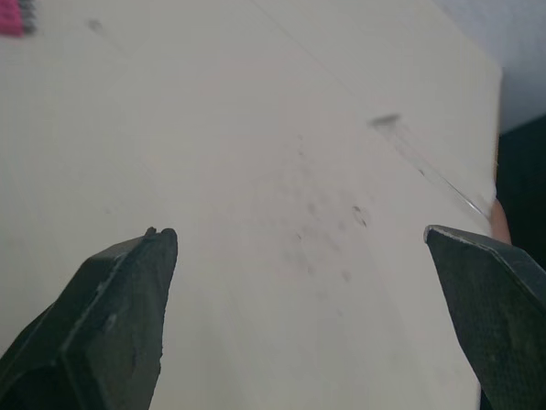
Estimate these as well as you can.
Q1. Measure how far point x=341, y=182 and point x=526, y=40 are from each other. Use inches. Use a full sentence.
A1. The real-world distance between point x=341, y=182 and point x=526, y=40 is approximately 20.9 inches.

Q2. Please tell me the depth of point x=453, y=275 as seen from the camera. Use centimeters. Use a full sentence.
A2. From where the picture was taken, point x=453, y=275 is about 8.6 centimeters away.

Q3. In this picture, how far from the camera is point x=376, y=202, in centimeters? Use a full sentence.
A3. From the lens, point x=376, y=202 is about 25.9 centimeters away.

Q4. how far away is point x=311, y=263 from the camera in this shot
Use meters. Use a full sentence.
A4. The distance from the camera to point x=311, y=263 is 0.208 meters.

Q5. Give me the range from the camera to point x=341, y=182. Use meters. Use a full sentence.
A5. The range from the camera to point x=341, y=182 is 0.252 meters.

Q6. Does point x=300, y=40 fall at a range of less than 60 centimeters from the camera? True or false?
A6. True.

